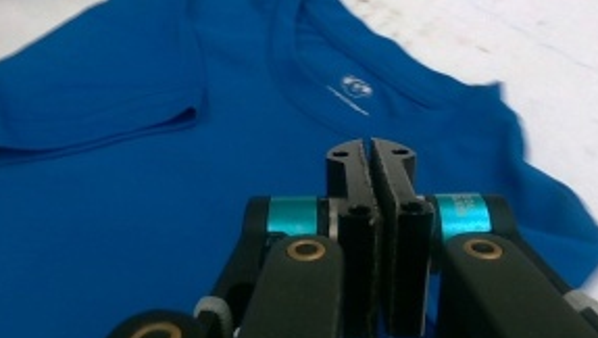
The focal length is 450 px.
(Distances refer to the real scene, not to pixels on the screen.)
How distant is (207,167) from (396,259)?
147 millimetres

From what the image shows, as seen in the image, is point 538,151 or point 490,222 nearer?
point 490,222

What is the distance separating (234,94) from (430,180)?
0.359 ft

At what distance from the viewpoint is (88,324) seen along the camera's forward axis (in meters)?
0.184

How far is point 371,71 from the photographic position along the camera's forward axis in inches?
9.15

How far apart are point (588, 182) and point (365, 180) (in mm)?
150

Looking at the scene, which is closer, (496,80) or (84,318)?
(84,318)

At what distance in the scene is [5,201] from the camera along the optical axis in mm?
220

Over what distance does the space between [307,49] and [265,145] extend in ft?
0.208

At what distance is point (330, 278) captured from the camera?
0.212 ft

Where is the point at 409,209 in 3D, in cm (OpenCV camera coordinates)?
(2.1, 0.8, 8.4)

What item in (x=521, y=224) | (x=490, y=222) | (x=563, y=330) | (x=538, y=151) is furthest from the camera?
(x=538, y=151)

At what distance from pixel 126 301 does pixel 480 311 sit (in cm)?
16.3

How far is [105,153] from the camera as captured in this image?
8.96 inches

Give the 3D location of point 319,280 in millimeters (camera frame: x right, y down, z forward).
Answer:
(3, 16, 64)

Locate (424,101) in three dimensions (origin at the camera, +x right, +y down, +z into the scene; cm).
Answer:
(6.1, -3.3, 21.9)

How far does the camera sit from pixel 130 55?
0.848ft

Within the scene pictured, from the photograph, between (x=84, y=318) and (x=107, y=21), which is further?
(x=107, y=21)

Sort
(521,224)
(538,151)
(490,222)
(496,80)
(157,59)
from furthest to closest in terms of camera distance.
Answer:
(157,59) > (496,80) > (538,151) > (521,224) > (490,222)

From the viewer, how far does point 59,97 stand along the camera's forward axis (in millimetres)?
250

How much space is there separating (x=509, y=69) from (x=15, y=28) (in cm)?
29.4

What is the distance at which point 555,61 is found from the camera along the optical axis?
22.9 centimetres

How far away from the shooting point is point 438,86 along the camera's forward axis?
223 millimetres
